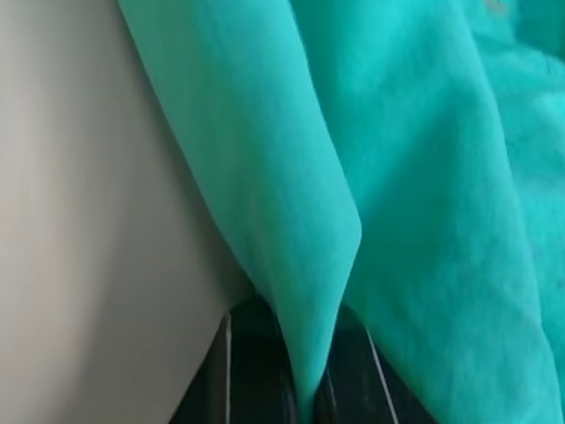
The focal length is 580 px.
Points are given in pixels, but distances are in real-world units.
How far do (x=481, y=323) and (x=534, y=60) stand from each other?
0.311 feet

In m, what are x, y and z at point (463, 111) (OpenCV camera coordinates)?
(0.029, -0.016, 0.097)

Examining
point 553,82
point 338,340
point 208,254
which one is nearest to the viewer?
point 338,340

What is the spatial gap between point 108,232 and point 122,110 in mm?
21

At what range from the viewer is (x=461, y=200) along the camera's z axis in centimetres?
9.1

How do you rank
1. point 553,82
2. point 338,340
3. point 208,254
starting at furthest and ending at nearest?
point 553,82 → point 208,254 → point 338,340

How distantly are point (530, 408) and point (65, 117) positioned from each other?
0.08 meters

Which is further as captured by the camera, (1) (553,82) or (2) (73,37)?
(1) (553,82)

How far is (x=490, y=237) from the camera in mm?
89

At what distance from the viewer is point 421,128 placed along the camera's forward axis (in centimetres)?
9.6

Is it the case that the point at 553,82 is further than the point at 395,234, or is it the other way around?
the point at 553,82

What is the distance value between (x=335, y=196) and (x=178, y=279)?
31mm

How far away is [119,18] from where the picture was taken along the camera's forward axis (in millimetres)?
101

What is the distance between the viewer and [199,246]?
0.10m

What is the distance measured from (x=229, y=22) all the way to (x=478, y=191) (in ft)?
0.15

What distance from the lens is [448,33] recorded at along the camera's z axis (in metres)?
0.10

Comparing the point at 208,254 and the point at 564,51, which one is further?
the point at 564,51

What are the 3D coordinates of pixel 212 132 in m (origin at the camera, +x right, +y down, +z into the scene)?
(-0.009, -0.011, 0.079)

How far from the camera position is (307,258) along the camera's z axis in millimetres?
69

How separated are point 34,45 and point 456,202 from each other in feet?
0.23

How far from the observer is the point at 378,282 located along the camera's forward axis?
88 mm

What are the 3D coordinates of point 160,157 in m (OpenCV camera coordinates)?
(-0.020, -0.009, 0.097)

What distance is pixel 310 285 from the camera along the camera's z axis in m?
0.07
